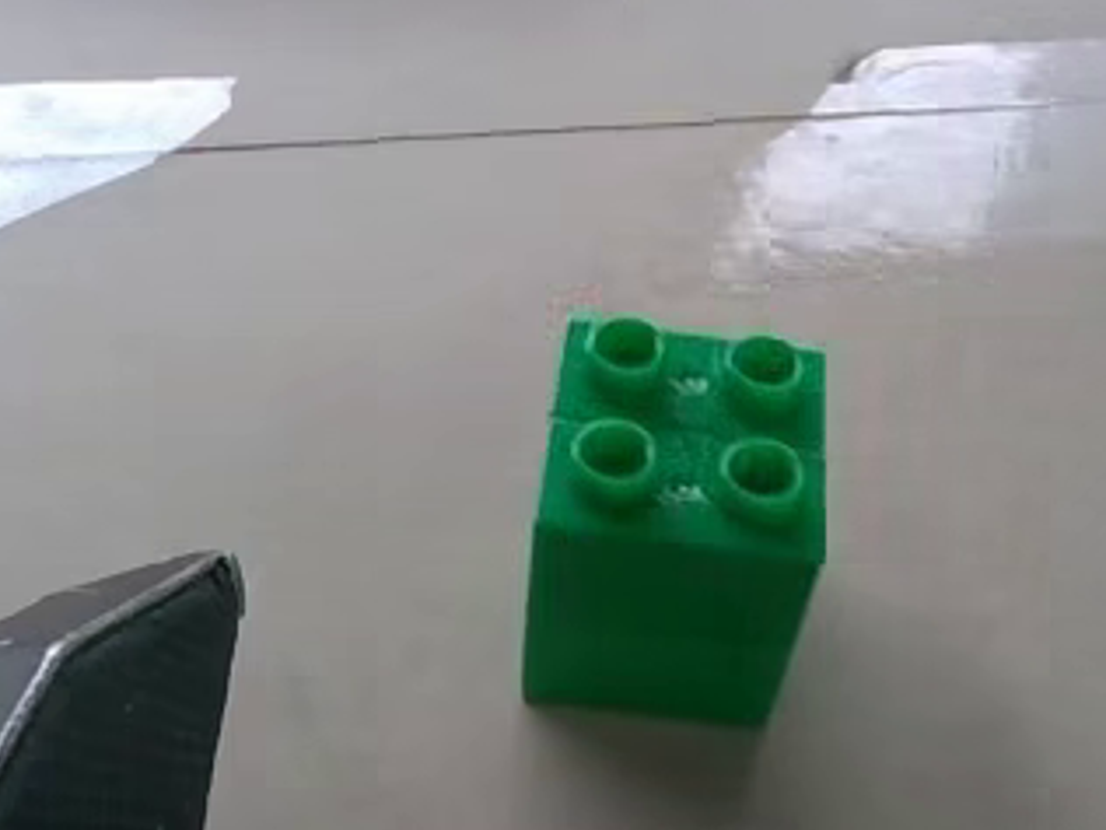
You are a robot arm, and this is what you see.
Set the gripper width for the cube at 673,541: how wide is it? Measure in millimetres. 29 mm.
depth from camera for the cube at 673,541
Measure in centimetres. 13.9 cm.
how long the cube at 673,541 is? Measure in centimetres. 4.4 cm.
